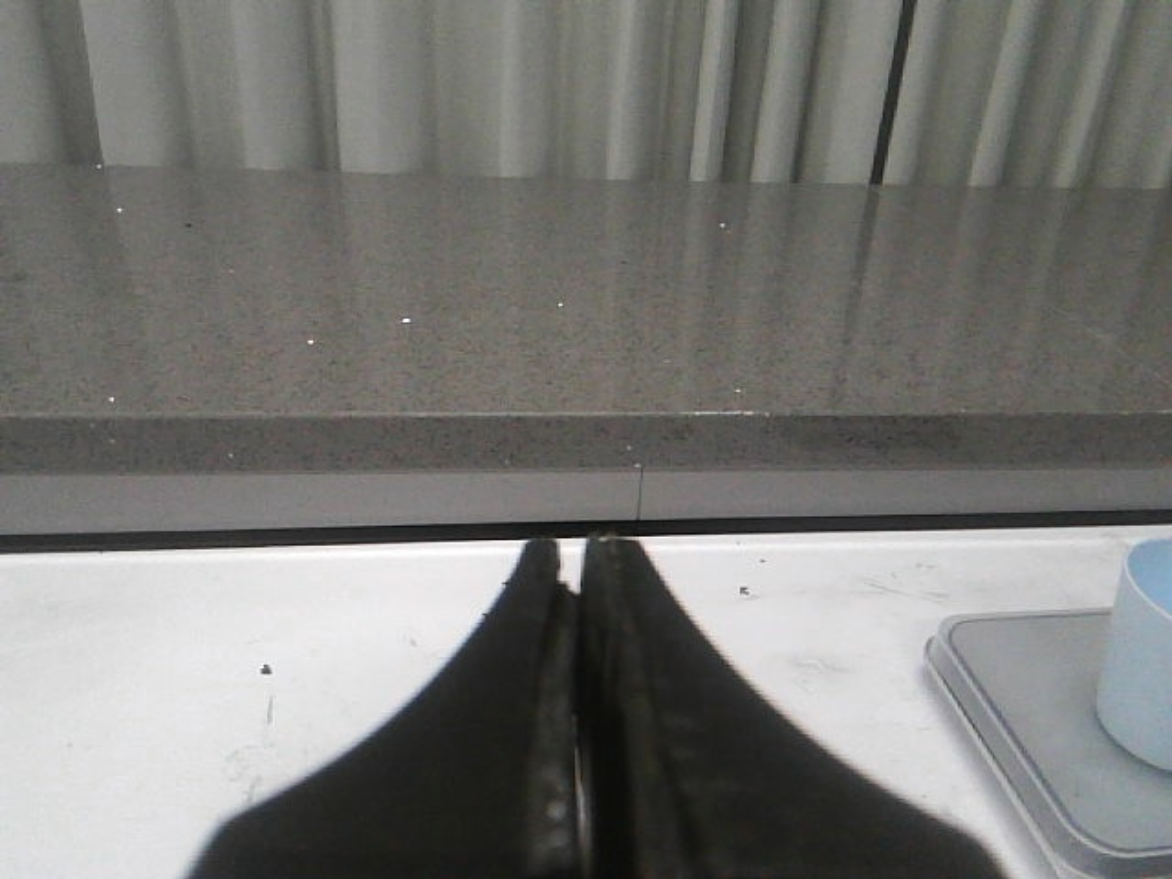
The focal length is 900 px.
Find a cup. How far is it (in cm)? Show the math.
Position in the image: (1132, 704)
Edge pixels: (1134, 546), (1134, 753)
Apparent size = 753 - 546 = 207 px
Physical size ≈ 9.1 cm
Distance = focal length × physical size / apparent size = 900 × 9.1 / 207 = 39.6 cm
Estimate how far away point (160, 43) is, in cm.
102.4
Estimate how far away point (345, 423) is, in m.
0.543
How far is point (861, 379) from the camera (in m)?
0.614
